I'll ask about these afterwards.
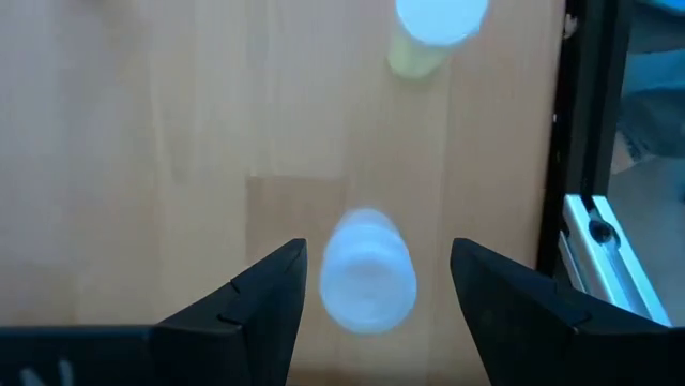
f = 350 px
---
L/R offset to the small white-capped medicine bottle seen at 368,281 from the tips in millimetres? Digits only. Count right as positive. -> -3
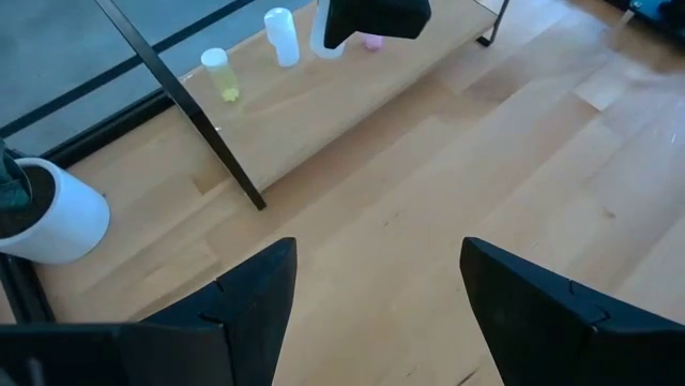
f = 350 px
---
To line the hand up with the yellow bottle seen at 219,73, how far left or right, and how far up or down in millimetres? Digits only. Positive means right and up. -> -149, 53
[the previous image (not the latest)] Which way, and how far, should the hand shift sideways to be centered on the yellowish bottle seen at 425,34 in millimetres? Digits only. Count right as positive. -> 13
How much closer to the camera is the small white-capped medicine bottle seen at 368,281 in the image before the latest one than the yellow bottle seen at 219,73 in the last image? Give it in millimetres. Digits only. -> 272
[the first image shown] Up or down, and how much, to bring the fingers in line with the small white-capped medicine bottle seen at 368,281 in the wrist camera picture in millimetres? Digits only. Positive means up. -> -5
